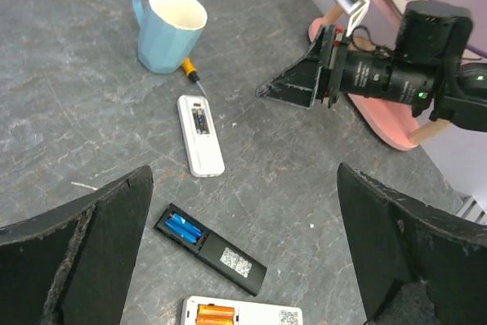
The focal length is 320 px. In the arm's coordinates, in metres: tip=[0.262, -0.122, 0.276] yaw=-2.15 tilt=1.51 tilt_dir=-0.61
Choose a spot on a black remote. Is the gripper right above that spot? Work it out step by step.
Black remote: pixel (210, 249)
Spot straight below the gripper: (131, 281)
Error right in the picture ≈ 0.084 m
Error up in the picture ≈ 0.042 m
Picture right, in the arm's axes = (cos(yaw), sin(yaw)) = (cos(-2.15), sin(-2.15)) = (-0.547, -0.837)
Picture up, in the arm's axes = (-sin(yaw), cos(yaw)) = (0.837, -0.547)
Move = error right × picture right + error up × picture up = 0.084 × (-0.547, -0.837) + 0.042 × (0.837, -0.547) = (-0.011, -0.093) m
New position = tip + move = (0.262, -0.122) + (-0.011, -0.093) = (0.251, -0.215) m
Distance to move = √((-0.011)² + (-0.093)²) = 0.094 m
Lined up (within 0.02 m)? 0.094 ≥ 0.02, so no
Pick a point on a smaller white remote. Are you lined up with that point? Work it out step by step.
Smaller white remote: pixel (200, 135)
Spot straight below the gripper: (131, 281)
Error right in the picture ≈ 0.056 m
Error up in the picture ≈ 0.196 m
Picture right, in the arm's axes = (cos(yaw), sin(yaw)) = (cos(-2.15), sin(-2.15)) = (-0.547, -0.837)
Picture up, in the arm's axes = (-sin(yaw), cos(yaw)) = (0.837, -0.547)
Move = error right × picture right + error up × picture up = 0.056 × (-0.547, -0.837) + 0.196 × (0.837, -0.547) = (0.133, -0.154) m
New position = tip + move = (0.262, -0.122) + (0.133, -0.154) = (0.395, -0.276) m
Distance to move = √(0.133² + (-0.154)²) = 0.203 m
Lined up (within 0.02 m)? 0.203 ≥ 0.02, so no
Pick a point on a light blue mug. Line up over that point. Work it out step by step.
Light blue mug: pixel (167, 29)
Spot straight below the gripper: (131, 281)
Error right in the picture ≈ -0.030 m (as if seen from straight overhead; perspective puts the point's pixel right of the landing spot)
Error up in the picture ≈ 0.286 m
Picture right, in the arm's axes = (cos(yaw), sin(yaw)) = (cos(-2.15), sin(-2.15)) = (-0.547, -0.837)
Picture up, in the arm's axes = (-sin(yaw), cos(yaw)) = (0.837, -0.547)
Move = error right × picture right + error up × picture up = -0.030 × (-0.547, -0.837) + 0.286 × (0.837, -0.547) = (0.256, -0.131) m
New position = tip + move = (0.262, -0.122) + (0.256, -0.131) = (0.518, -0.253) m
Distance to move = √(0.256² + (-0.131)²) = 0.288 m
Lined up before the move (within 0.02 m)? 0.288 ≥ 0.02, so no
